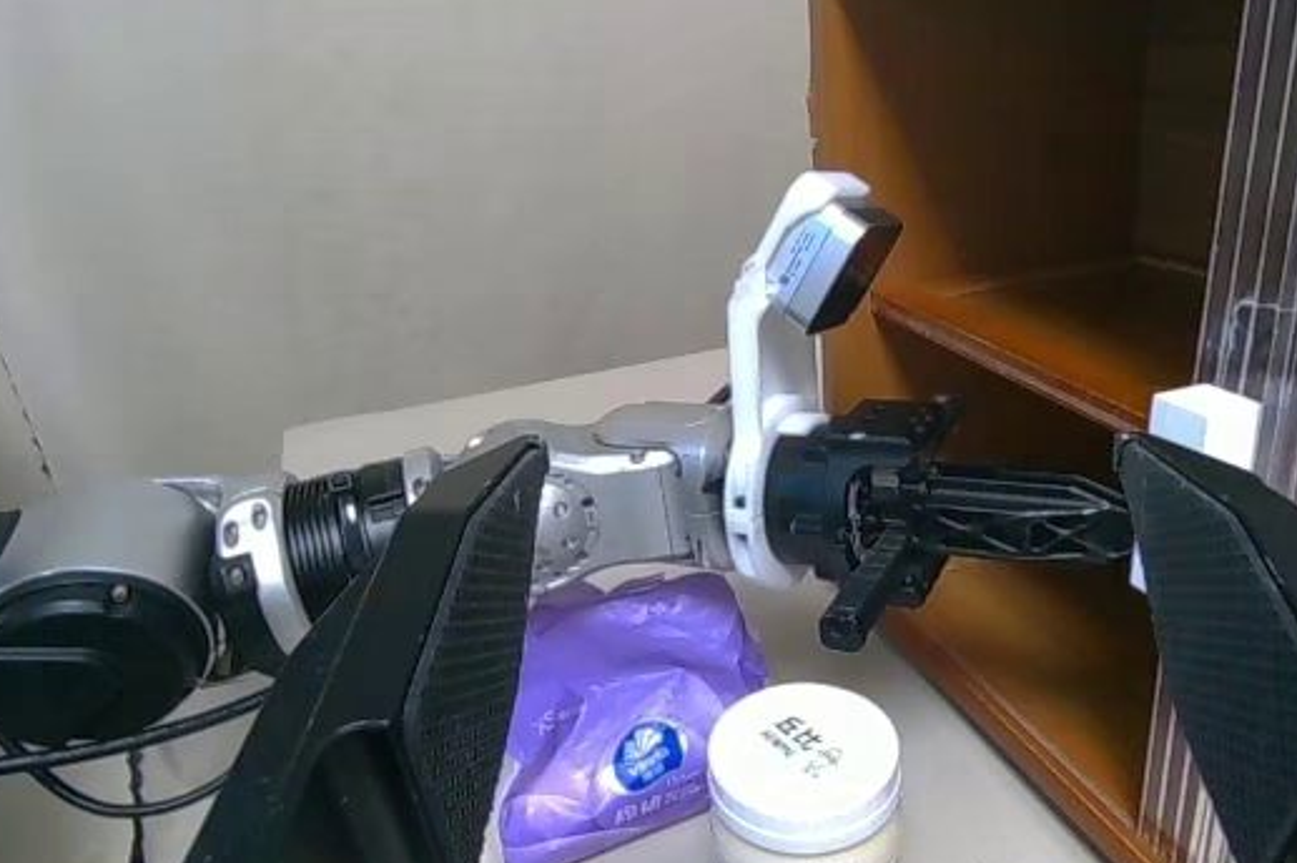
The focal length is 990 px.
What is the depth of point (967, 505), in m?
0.288
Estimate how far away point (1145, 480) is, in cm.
10.4
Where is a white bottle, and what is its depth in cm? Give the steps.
Position in the image: (801, 753)
Edge pixels: (711, 792), (899, 792)
Span in pixels = 899 − 711 = 188 px
Actual span ≈ 5.2 cm
Distance from the camera = focal length × actual span / span in pixels = 990 × 5.2 / 188 = 27.4 cm
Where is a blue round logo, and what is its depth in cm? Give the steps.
Position in the image: (651, 751)
Edge pixels: (616, 772), (677, 733)
Span in pixels = √((677 − 616)² + (772 − 733)²) = 72 px
Actual span ≈ 2.5 cm
Distance from the camera = focal length × actual span / span in pixels = 990 × 2.5 / 72 = 34.4 cm
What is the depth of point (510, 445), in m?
0.105
